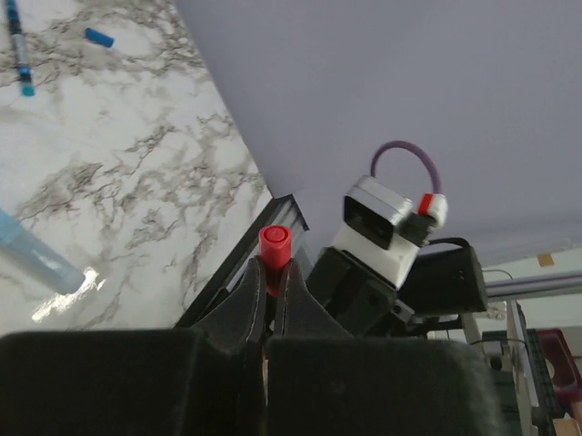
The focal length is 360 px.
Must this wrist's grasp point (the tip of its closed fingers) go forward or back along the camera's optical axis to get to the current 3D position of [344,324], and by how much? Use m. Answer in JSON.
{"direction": "forward", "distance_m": 0.087}

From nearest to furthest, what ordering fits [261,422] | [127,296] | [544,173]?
[261,422]
[127,296]
[544,173]

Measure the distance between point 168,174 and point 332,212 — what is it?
38.4 cm

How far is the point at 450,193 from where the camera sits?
27.37 inches

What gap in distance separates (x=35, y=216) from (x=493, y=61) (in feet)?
2.130

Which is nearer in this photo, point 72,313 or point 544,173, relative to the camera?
point 72,313

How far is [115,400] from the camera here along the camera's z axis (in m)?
0.030

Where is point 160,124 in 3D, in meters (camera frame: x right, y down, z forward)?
(-0.187, -0.137, 0.497)

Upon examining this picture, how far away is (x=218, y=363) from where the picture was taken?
0.145 ft

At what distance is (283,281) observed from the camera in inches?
4.53

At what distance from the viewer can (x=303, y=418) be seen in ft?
0.095

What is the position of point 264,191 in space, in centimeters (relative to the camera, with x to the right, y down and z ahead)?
(-5.7, -6.1, 69.8)

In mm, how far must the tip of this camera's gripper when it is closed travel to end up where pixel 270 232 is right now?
22

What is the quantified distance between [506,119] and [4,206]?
0.698 m

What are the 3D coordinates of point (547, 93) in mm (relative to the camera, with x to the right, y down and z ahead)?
(404, -206, 560)

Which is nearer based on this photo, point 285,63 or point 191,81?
point 191,81

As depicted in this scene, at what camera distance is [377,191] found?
235 millimetres

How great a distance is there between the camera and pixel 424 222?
0.231 metres

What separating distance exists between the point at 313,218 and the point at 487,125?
379 mm

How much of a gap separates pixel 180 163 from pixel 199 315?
219mm

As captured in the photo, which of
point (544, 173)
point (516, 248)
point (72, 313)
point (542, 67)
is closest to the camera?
point (72, 313)

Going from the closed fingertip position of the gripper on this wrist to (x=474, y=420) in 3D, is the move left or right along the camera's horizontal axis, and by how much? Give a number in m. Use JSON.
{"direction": "right", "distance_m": 0.021}

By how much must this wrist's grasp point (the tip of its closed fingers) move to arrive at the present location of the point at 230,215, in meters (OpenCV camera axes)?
(-0.098, -0.030, 0.441)

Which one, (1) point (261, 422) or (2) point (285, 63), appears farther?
(2) point (285, 63)

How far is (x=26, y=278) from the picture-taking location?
317 mm

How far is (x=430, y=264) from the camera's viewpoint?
1.002 ft

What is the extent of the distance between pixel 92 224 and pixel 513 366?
809mm
